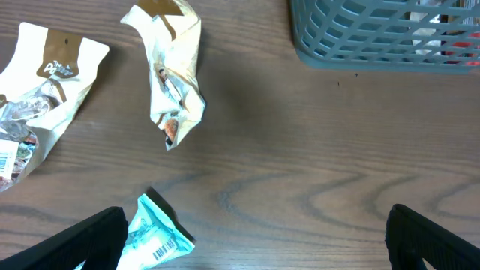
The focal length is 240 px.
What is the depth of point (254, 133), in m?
0.344
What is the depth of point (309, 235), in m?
0.315
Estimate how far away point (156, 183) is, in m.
0.311
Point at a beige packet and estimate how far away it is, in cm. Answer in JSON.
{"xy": [49, 74], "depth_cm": 32.2}
